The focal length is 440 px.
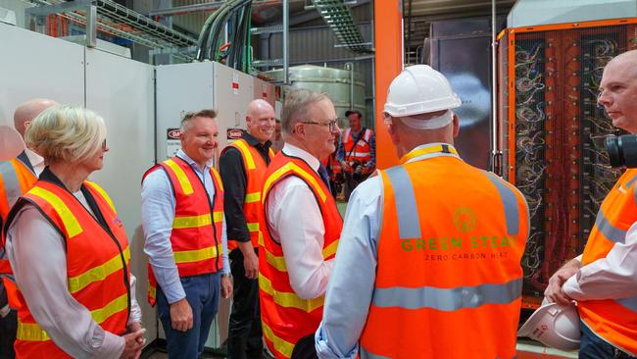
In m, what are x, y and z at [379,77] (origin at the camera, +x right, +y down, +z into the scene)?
(0.45, -0.75, 3.23)

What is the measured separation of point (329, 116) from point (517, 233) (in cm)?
93

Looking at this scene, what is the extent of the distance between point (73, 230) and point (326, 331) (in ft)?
2.90

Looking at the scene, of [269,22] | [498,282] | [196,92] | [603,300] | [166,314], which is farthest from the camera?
[269,22]

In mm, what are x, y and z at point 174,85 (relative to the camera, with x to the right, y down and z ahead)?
(-1083, -706, 3314)

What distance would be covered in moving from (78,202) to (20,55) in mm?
1256

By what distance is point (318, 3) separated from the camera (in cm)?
561

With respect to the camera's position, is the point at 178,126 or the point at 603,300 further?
the point at 178,126

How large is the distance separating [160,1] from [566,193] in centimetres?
675

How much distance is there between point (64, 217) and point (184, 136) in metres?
1.17

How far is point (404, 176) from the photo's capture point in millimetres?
1184

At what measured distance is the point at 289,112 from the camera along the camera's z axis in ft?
6.24

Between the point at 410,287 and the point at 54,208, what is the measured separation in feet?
3.71

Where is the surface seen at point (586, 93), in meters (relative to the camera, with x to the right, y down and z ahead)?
(1.78, -0.57, 2.91)

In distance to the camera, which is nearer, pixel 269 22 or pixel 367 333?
pixel 367 333

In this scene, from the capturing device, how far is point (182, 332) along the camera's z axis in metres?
2.26

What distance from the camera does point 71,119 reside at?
1.51 meters

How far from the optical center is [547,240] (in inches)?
120

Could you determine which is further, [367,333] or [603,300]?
[603,300]

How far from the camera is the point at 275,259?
5.72 feet

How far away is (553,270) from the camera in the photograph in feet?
9.98

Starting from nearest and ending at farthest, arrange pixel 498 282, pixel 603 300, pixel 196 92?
pixel 498 282, pixel 603 300, pixel 196 92

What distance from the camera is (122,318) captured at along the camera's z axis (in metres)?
1.63
